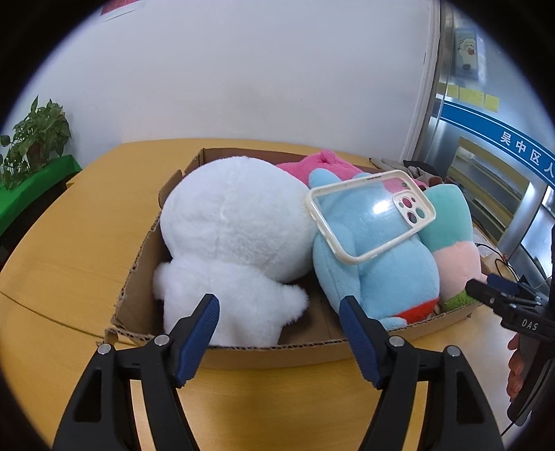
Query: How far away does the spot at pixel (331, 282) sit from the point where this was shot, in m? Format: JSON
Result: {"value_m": 0.160}
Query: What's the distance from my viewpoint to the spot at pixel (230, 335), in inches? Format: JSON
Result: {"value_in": 5.2}
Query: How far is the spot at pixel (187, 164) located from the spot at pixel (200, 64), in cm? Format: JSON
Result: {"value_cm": 44.9}
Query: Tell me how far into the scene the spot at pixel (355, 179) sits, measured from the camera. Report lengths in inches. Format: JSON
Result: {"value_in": 7.9}
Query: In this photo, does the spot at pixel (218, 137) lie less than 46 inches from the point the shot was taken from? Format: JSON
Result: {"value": true}
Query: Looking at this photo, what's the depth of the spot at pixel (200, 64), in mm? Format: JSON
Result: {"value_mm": 549}
